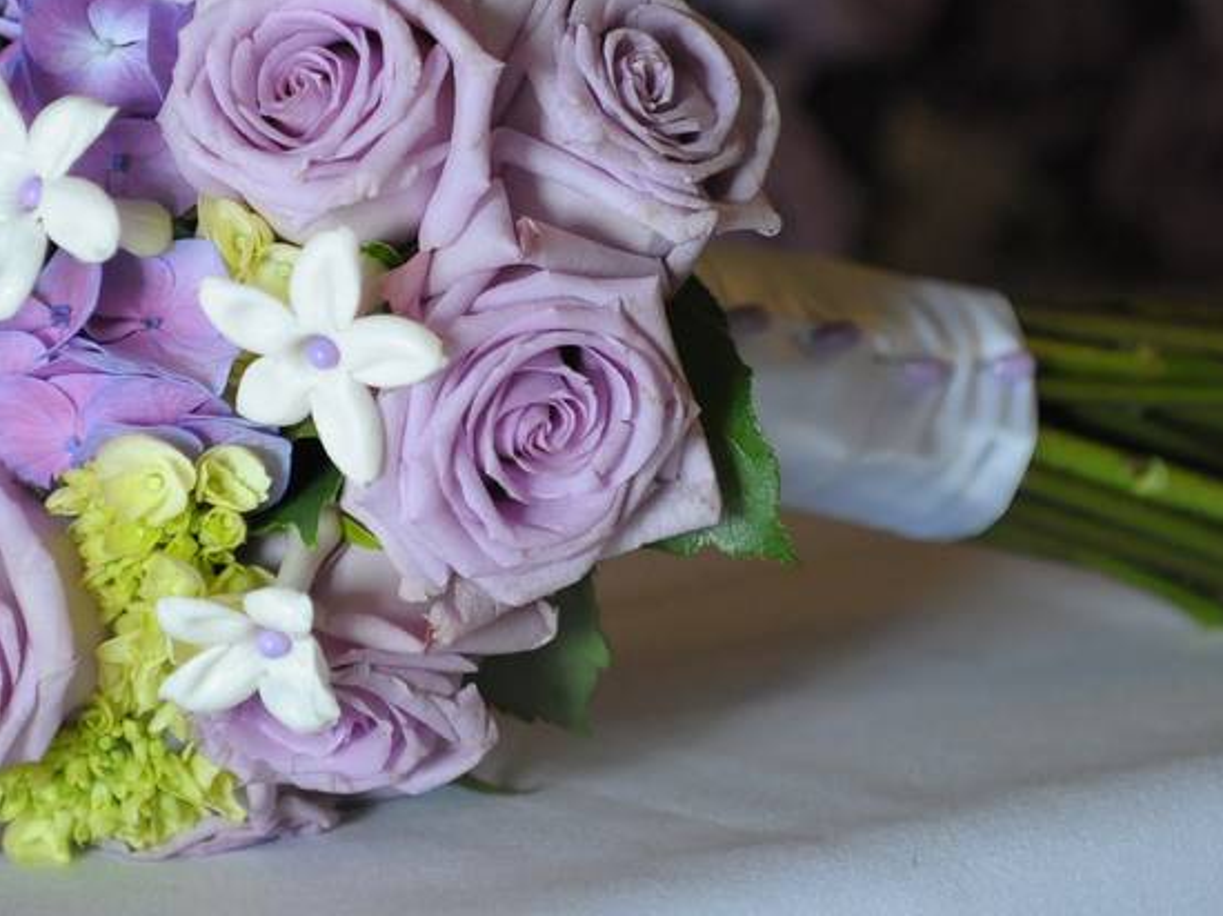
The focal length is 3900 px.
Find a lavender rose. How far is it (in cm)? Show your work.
Position in the image: (534, 443)
Edge pixels: (423, 590), (654, 279)
Size in the image = √((654 - 423)² + (590 - 279)²) = 387 px
True size ≈ 6.8 cm
Distance from the camera = focal length × true size / size in the image = 3900 × 6.8 / 387 = 68.5 cm
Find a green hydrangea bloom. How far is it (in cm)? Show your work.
Position in the image: (127, 714)
Edge pixels: (65, 861), (181, 456)
Size in the image = √((181 - 65)² + (861 - 456)²) = 421 px
True size ≈ 7.7 cm
Distance from the camera = focal length × true size / size in the image = 3900 × 7.7 / 421 = 71.3 cm
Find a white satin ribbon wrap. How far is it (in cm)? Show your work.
Position in the image: (881, 390)
Edge pixels: (703, 256), (1015, 492)
Size in the image = √((1015 - 703)² + (492 - 256)²) = 391 px
True size ≈ 8.4 cm
Distance from the camera = focal length × true size / size in the image = 3900 × 8.4 / 391 = 83.8 cm
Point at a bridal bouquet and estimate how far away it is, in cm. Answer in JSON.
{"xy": [196, 274], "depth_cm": 70.7}
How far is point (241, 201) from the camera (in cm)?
70.0
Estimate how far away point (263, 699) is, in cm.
70.7
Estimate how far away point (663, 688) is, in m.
0.840
